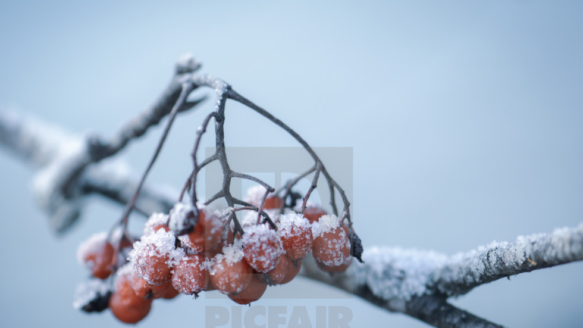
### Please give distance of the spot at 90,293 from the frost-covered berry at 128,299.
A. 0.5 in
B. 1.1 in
A. 0.5 in

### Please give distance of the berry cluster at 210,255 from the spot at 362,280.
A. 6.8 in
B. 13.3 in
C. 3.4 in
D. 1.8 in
D. 1.8 in

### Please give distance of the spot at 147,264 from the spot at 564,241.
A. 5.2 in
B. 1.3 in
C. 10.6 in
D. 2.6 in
D. 2.6 in

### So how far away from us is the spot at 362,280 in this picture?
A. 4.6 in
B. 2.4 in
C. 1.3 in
A. 4.6 in

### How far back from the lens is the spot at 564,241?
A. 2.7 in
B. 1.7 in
A. 2.7 in

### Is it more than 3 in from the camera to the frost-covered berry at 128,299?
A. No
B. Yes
B. Yes

